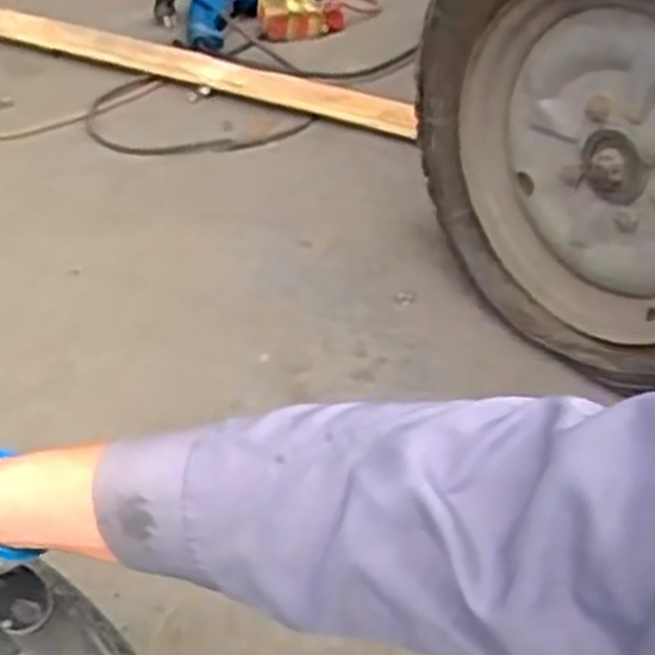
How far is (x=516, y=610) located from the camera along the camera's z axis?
0.32 meters

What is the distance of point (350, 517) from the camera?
13.54 inches

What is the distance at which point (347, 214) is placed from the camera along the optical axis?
1.19m

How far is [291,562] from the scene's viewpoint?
364mm

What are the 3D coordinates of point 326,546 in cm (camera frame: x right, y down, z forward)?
(0.0, 8.3, 35.3)

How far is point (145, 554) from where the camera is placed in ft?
1.31

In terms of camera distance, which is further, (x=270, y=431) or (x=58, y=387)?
(x=58, y=387)

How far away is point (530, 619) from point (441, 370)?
68.2 centimetres

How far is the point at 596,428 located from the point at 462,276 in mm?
770

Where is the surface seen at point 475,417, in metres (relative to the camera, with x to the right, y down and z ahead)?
(0.055, 0.034, 0.354)

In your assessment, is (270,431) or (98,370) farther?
(98,370)

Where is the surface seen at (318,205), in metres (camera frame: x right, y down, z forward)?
(-0.011, -0.144, 1.205)

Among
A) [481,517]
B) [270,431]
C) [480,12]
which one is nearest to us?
[481,517]

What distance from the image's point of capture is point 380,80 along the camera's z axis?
4.646 ft

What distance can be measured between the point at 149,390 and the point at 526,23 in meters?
0.49

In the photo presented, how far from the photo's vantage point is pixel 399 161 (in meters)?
1.27

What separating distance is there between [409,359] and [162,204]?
15.23 inches

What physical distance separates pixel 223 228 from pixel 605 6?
19.92 inches

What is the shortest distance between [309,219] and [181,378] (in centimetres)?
31.3

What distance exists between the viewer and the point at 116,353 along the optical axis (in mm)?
983

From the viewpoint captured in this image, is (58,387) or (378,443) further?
(58,387)

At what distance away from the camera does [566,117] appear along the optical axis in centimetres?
92.1

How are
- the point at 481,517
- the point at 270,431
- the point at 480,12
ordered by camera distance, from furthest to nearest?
the point at 480,12, the point at 270,431, the point at 481,517
